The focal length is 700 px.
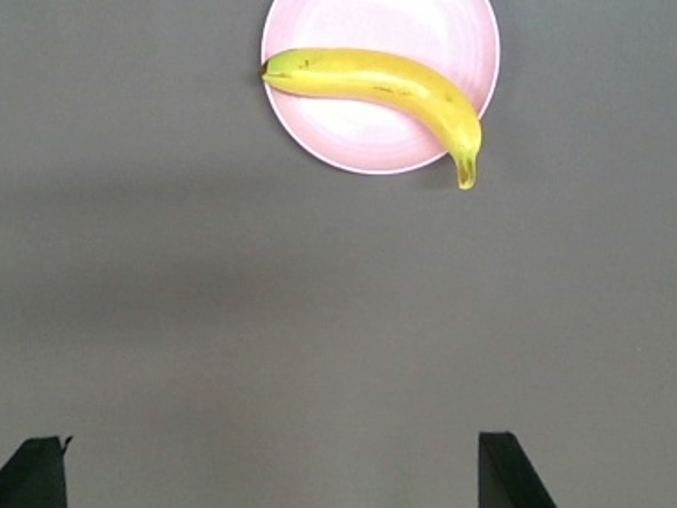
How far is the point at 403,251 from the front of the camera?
25.35 inches

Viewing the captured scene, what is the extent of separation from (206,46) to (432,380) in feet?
1.217

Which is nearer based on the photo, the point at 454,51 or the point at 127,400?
the point at 454,51

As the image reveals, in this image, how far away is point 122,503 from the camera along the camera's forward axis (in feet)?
2.318

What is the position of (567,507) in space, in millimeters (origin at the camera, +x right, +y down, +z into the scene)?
(226, 249, 723)

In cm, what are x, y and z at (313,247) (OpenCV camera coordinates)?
(-2.3, -0.7, 64.0)

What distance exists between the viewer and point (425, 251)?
645 millimetres

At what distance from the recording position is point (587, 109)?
2.013 feet

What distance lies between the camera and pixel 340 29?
580mm

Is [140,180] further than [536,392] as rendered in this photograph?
No

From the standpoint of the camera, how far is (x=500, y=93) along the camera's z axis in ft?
1.992

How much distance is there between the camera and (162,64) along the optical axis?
59.0cm

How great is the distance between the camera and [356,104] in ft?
1.962

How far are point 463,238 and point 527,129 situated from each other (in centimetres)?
11.2

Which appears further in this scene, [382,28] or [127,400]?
[127,400]

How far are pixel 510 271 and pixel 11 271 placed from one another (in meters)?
0.457

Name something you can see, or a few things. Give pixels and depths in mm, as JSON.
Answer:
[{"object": "banana", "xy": [389, 82], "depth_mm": 560}]

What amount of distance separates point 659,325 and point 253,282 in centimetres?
38.2
